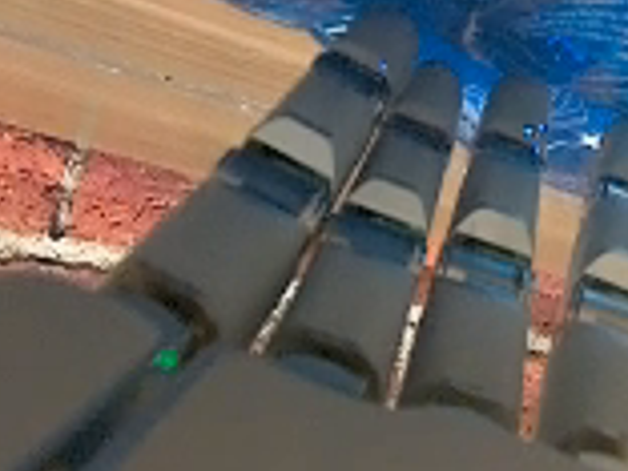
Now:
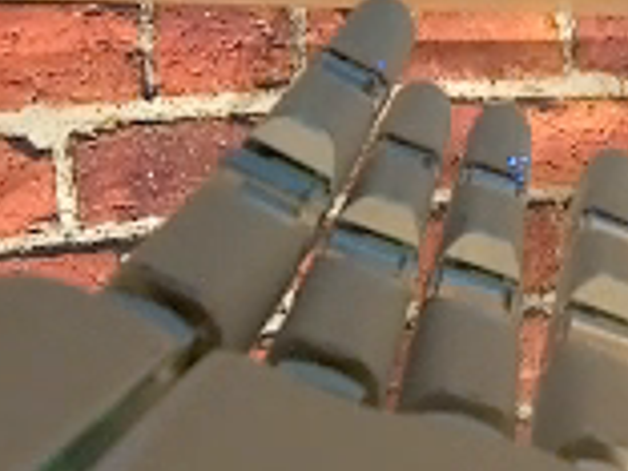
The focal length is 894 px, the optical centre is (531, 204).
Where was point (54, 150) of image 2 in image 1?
out of view
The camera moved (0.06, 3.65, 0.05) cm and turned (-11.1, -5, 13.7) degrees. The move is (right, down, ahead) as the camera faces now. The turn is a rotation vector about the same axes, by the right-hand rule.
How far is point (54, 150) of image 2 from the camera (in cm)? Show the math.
Match in image 1: out of view, so can't triangulate
Depth by eye ≈ 55.5 cm
